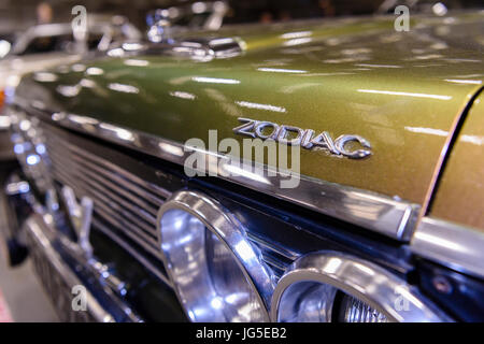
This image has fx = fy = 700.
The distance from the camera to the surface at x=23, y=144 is 2.47 metres.
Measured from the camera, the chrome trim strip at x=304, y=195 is 1.20 metres away.
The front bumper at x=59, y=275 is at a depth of 1.95 metres.
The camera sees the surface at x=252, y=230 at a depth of 1.34 metres.
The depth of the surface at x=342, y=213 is 1.14 metres.
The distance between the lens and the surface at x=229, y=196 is 1.38 metres.
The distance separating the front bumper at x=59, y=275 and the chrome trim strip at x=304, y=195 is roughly 1.01 metres.
